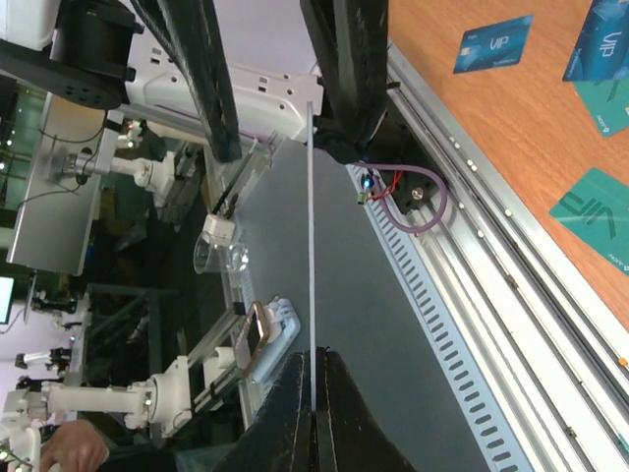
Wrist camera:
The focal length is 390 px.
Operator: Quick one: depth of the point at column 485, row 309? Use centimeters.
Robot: 39.2 centimeters
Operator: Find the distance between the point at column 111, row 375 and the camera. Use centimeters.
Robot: 324.1 centimeters
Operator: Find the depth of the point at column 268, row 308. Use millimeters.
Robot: 656 millimeters
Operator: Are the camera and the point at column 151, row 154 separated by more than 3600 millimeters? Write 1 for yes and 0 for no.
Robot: 0
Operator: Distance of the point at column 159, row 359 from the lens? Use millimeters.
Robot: 3165 millimeters
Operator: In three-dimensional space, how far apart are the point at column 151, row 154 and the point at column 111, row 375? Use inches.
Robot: 101.6 inches
